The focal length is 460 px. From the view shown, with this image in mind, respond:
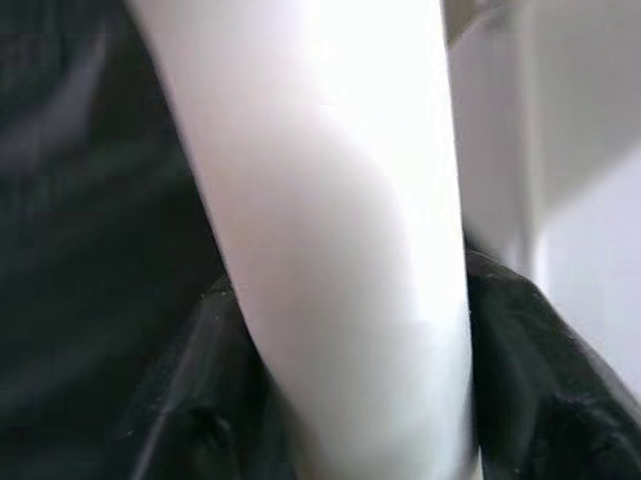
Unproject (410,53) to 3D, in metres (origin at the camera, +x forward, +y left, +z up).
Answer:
(0.055, -0.011, 0.023)

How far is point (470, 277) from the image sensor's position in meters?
0.072

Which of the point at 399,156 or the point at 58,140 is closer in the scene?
the point at 399,156

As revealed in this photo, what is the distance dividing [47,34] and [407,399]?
34.7 cm

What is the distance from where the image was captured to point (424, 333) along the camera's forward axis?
6.0 cm

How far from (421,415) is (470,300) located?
0.76 inches

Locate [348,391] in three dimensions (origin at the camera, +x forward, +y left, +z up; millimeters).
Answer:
(61, -4, -20)

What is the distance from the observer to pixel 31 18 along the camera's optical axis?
29.8cm

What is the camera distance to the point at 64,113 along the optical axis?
0.272 meters

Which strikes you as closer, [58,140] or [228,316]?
[228,316]

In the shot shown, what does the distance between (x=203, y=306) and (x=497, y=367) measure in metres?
0.045

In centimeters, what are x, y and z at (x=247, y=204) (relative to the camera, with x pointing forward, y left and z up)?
(5.7, 0.9, 0.4)

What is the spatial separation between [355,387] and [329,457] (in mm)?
14

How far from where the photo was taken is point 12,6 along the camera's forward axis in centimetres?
29.4

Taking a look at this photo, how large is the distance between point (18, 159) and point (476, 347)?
0.838 feet

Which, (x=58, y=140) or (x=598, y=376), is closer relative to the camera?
(x=598, y=376)

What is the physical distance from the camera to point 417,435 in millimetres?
64

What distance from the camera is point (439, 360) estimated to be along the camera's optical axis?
6.2 centimetres

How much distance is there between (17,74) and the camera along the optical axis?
26.7 cm

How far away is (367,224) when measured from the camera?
0.182ft
